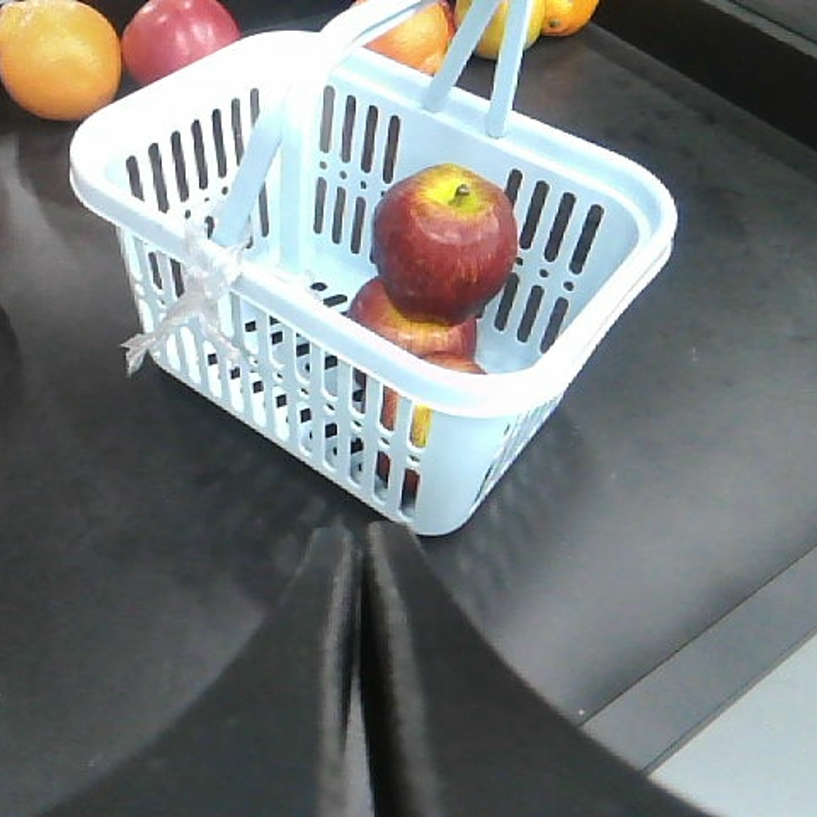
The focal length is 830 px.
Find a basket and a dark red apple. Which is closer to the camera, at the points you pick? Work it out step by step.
Basket: at (227, 234), depth ≈ 34.8 cm
Dark red apple: at (169, 34), depth ≈ 64.1 cm
Depths: 34.8 < 64.1
Closer to the camera: basket
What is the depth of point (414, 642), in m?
0.084
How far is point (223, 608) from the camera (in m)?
0.409
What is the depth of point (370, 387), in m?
0.361
